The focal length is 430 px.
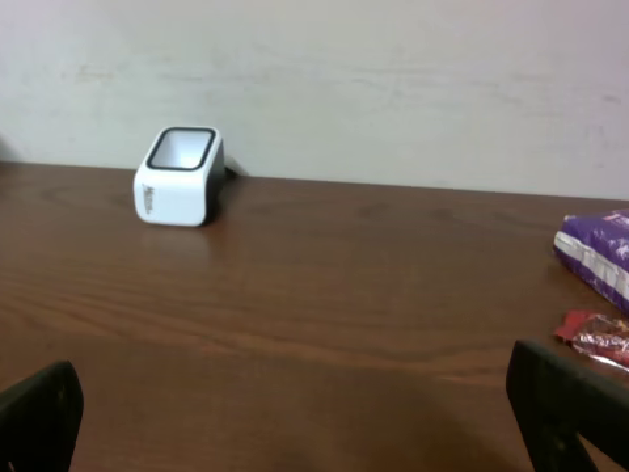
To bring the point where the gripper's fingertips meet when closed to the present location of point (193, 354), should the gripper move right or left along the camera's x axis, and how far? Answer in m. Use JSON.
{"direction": "left", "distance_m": 0.087}

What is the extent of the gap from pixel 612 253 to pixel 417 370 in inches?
8.47

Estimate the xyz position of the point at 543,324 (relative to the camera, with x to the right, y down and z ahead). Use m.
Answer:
(0.192, 0.075, 0.373)

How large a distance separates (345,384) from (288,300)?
4.07 inches

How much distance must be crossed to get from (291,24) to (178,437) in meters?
0.475

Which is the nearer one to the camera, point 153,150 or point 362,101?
point 153,150

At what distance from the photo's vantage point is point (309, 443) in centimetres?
26.7

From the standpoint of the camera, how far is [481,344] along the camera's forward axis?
0.350 meters

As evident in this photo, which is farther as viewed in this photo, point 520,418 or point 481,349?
point 481,349

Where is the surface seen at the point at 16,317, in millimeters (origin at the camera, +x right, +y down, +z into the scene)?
(-262, 72, 352)

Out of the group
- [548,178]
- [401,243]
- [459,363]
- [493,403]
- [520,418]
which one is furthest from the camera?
[548,178]

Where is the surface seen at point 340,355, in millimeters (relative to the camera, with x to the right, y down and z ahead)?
(19, 93, 331)

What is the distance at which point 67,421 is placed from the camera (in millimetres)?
87

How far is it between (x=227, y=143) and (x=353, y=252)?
0.272 m

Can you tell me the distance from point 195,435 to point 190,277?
0.576 feet

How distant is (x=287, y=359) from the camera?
0.326m

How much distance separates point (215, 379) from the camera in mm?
306

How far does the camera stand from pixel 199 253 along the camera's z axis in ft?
1.476

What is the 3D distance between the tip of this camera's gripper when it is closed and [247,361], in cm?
24.0

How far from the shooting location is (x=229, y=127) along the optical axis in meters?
0.601

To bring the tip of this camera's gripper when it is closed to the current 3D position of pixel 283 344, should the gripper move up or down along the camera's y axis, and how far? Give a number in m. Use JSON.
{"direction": "down", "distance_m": 0.052}

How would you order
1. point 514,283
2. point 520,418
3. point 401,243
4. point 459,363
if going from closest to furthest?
point 520,418 < point 459,363 < point 514,283 < point 401,243

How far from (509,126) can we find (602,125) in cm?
10.6

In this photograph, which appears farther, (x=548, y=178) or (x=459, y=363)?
(x=548, y=178)

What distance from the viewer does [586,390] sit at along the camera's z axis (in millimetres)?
75

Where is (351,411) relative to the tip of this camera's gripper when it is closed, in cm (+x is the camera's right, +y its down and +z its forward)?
(3.2, 8.4, 19.5)

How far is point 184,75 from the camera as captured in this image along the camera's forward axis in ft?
1.873
